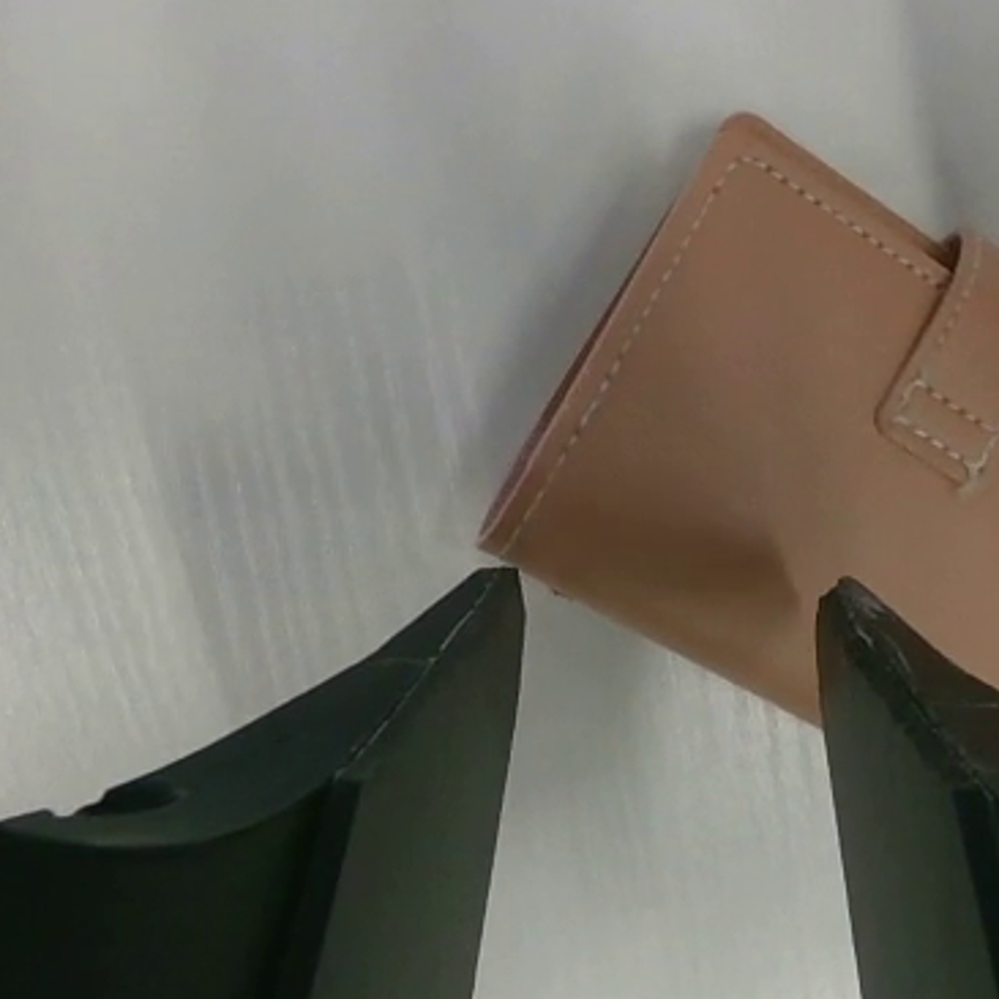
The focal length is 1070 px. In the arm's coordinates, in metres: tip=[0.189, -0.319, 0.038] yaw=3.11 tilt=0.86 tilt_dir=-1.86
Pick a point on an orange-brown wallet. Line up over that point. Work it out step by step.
Orange-brown wallet: pixel (820, 391)
Where the gripper would land: (648, 597)
Error right in the image ≈ 0.025 m
Error up in the image ≈ 0.030 m
Image right, in the arm's axes = (cos(yaw), sin(yaw)) = (cos(3.11), sin(3.11)) = (-1.000, 0.032)
Image up, in the arm's axes = (-sin(yaw), cos(yaw)) = (-0.032, -1.000)
Move = error right × image right + error up × image up = 0.025 × (-1.000, 0.032) + 0.030 × (-0.032, -1.000) = (-0.026, -0.029) m
Goal = tip + move = (0.189, -0.319) + (-0.026, -0.029) = (0.163, -0.348) m
Distance to move = √((-0.026)² + (-0.029)²) = 0.039 m
Lined up already (within 0.02 m)? 0.039 ≥ 0.02, so no
